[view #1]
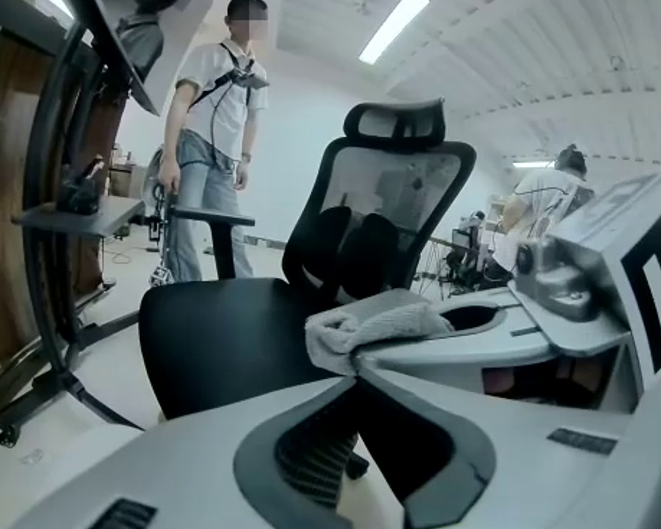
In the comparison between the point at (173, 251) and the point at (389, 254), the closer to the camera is the point at (389, 254).
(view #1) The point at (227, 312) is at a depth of 449 mm.
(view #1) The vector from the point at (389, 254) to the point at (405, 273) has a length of 64 mm.
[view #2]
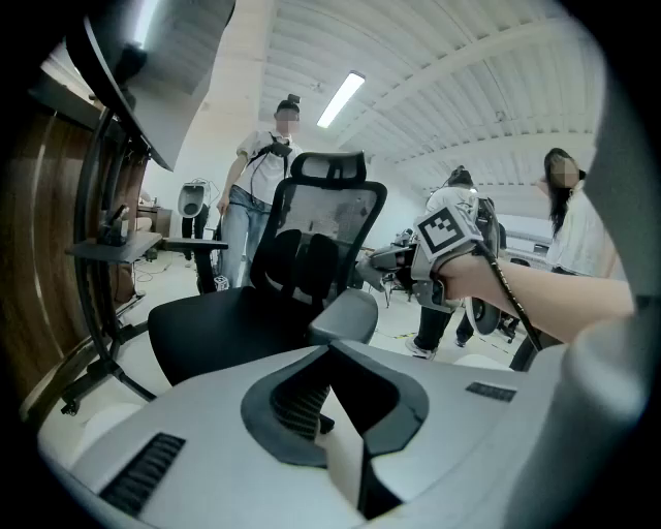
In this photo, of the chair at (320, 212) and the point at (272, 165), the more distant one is the point at (272, 165).
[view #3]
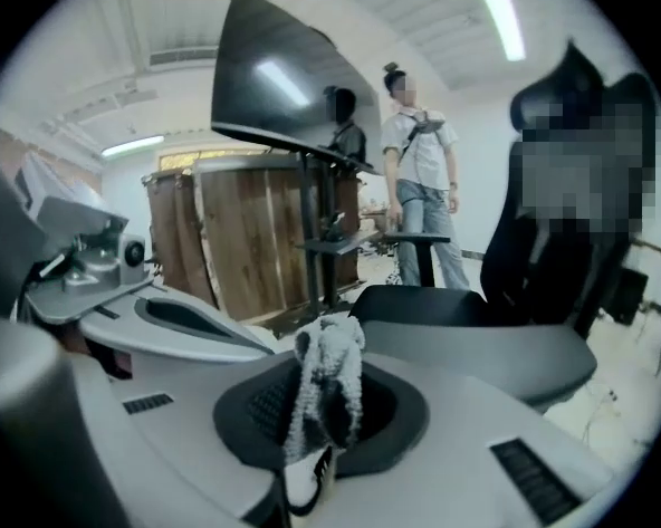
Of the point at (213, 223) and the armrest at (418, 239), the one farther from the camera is the point at (213, 223).
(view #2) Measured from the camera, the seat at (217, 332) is 324 mm away.
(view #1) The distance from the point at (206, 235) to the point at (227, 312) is 2457 mm.
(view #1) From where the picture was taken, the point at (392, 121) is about 565 mm away.
